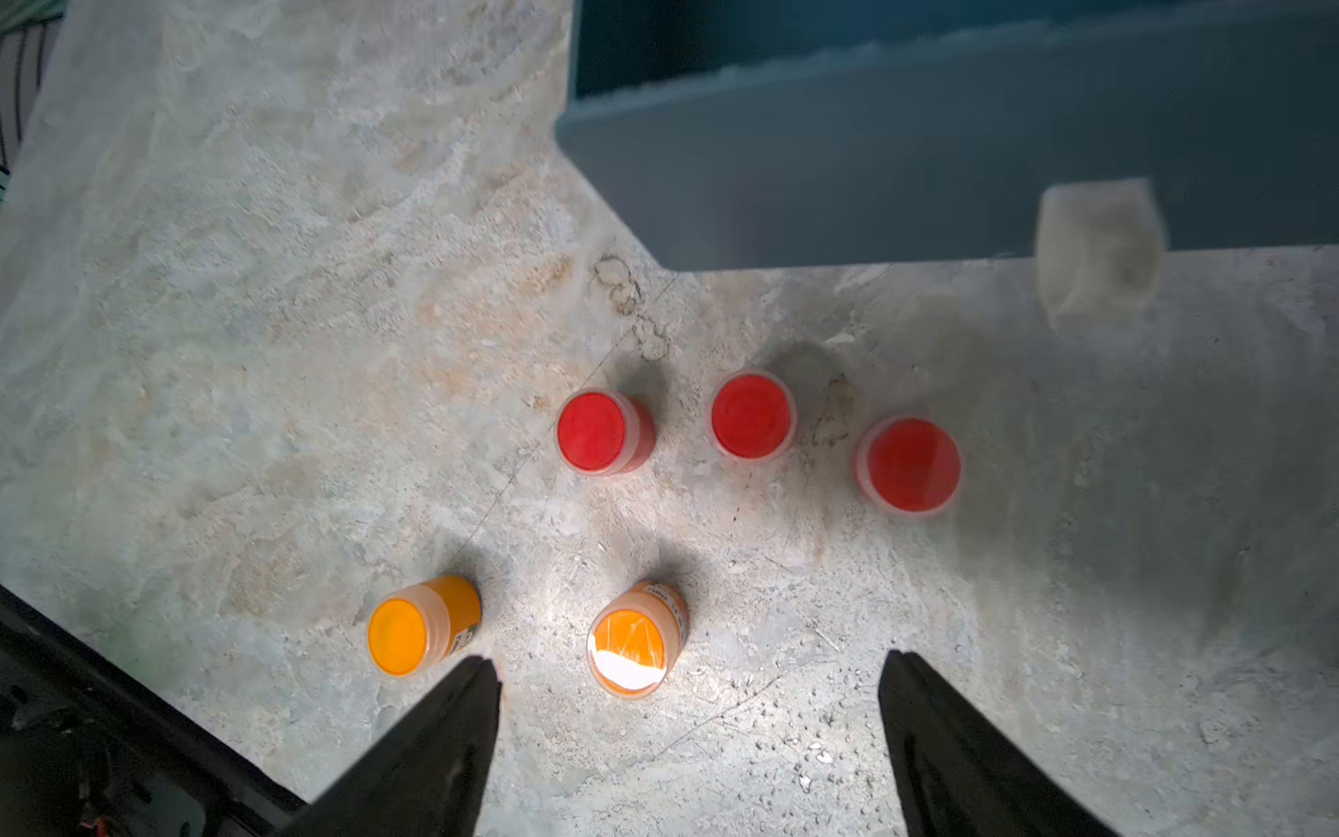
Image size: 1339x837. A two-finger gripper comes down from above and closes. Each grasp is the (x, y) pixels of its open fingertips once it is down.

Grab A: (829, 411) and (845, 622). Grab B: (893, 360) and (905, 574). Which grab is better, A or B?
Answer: B

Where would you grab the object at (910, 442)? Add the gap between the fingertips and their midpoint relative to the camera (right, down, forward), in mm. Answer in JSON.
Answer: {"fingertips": [[895, 539], [895, 393]], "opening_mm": 53, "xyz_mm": [83, 19, 182]}

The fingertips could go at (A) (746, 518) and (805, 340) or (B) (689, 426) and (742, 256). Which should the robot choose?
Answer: A

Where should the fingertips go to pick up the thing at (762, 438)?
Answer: [[668, 463], [845, 375]]

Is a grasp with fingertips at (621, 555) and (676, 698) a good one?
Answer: Yes

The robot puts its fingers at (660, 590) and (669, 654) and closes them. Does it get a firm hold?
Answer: No

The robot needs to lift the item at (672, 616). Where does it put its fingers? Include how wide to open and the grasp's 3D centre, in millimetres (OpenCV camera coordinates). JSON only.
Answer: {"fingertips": [[603, 574], [696, 679]], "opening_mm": 55, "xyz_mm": [-13, 83, 198]}

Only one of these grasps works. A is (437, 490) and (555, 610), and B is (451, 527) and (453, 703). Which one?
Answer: B

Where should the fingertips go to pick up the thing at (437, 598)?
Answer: [[425, 556], [460, 678]]

